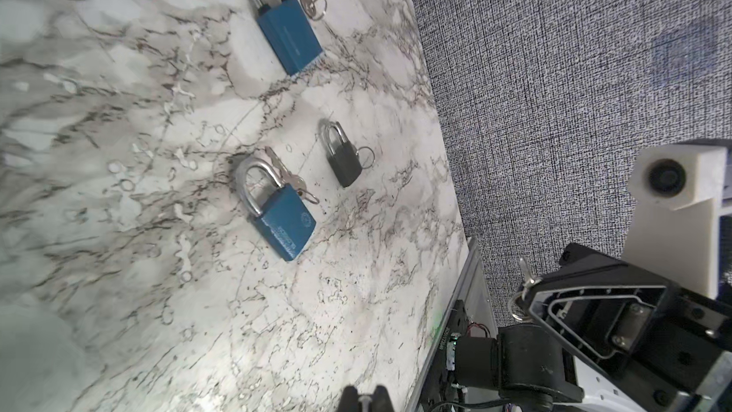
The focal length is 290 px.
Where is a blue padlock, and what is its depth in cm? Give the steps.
Pixel: (284, 221)
Opposite edges: (253, 222), (293, 189)
Apparent size = sqrt((293 - 253)**2 + (222 - 189)**2) = 52 px
True size ~ 3.5 cm
Depth = focal length * true size / apparent size = 290 * 3.5 / 52 = 19.5 cm
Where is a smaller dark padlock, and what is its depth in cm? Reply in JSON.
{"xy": [342, 158], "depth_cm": 26.0}
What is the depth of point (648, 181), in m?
0.179
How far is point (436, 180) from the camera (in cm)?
48.8
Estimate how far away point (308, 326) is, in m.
0.213
